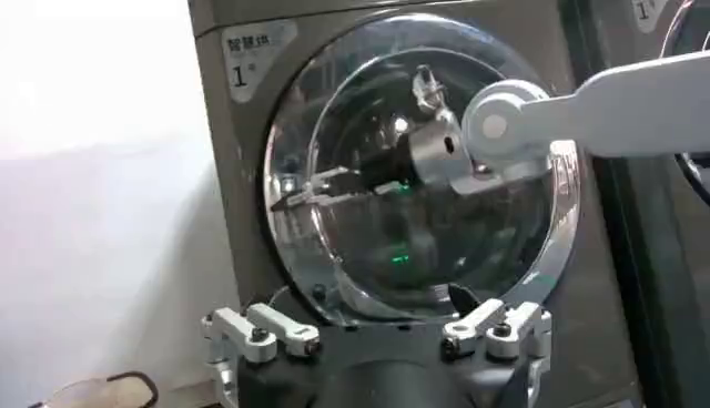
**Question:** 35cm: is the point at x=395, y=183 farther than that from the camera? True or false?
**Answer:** True.

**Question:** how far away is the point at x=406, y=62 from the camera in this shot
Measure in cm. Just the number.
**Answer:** 66.6

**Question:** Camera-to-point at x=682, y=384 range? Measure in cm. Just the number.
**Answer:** 69.6

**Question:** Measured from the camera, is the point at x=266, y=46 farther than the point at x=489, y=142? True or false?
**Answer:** True.

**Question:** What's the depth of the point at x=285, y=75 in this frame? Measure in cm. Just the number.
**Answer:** 65.1

